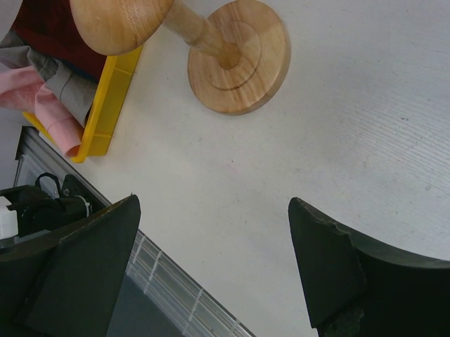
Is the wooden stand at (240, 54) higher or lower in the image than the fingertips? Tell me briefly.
In the image, the wooden stand at (240, 54) appears higher than the fingertips.
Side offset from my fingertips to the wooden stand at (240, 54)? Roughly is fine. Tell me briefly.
My estimate is 24 millimetres to the right.
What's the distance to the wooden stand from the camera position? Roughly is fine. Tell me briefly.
Its depth is about 362 millimetres.
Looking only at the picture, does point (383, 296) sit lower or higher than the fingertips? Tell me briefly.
Point (383, 296) is lower in the picture.
